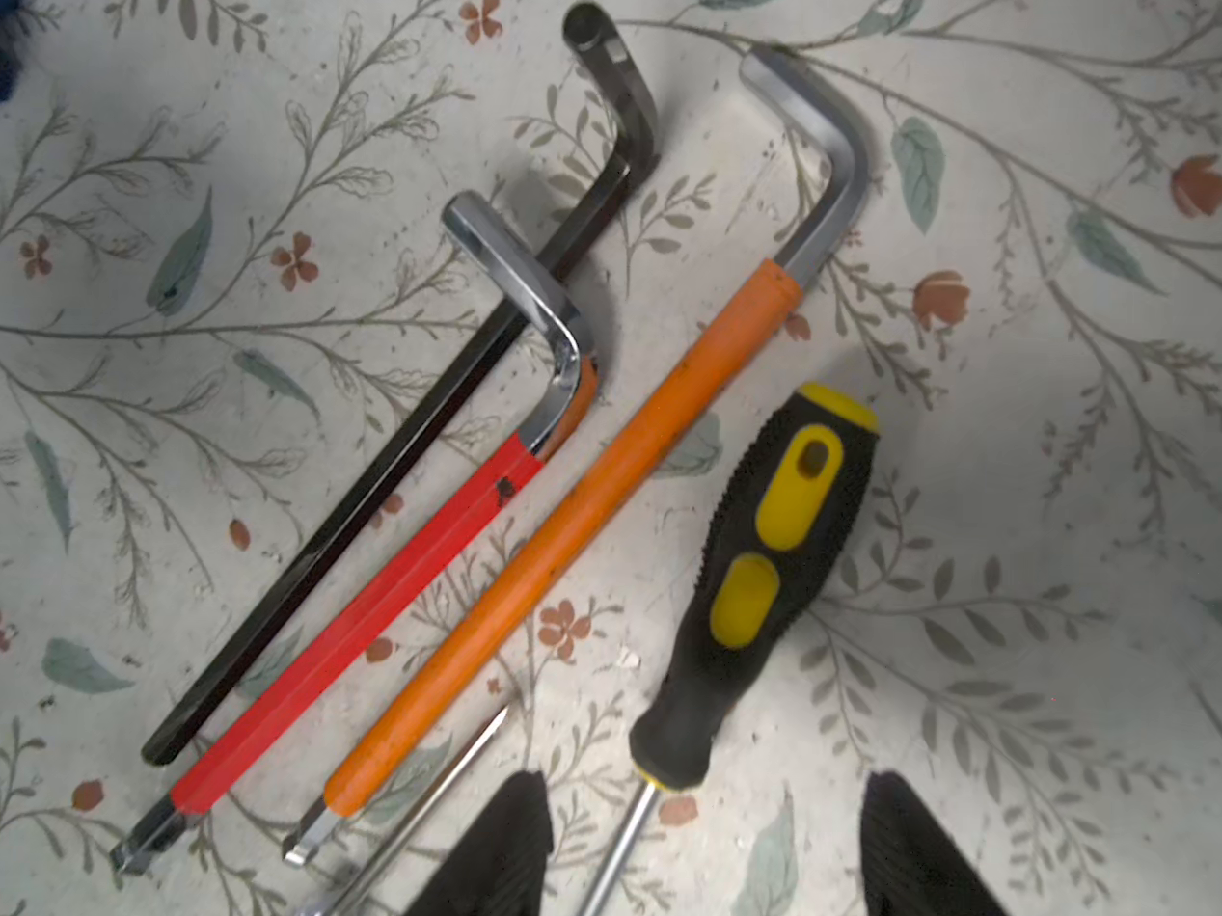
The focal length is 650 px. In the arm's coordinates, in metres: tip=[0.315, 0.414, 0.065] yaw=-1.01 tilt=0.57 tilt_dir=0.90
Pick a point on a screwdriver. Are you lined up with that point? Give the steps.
Screwdriver: pixel (787, 508)
Spot straight below the gripper: (739, 715)
Error right in the picture ≈ 0.011 m
Error up in the picture ≈ 0.039 m
Picture right, in the arm's axes = (cos(yaw), sin(yaw)) = (cos(-1.01), sin(-1.01)) = (0.532, -0.847)
Picture up, in the arm's axes = (-sin(yaw), cos(yaw)) = (0.847, 0.532)
Move = error right × picture right + error up × picture up = 0.011 × (0.532, -0.847) + 0.039 × (0.847, 0.532) = (0.039, 0.011) m
Target = tip + move = (0.315, 0.414) + (0.039, 0.011) = (0.354, 0.425) m
Distance to move = √(0.039² + 0.011²) = 0.041 m
Lined up (within 0.02 m)? 0.041 ≥ 0.02, so no
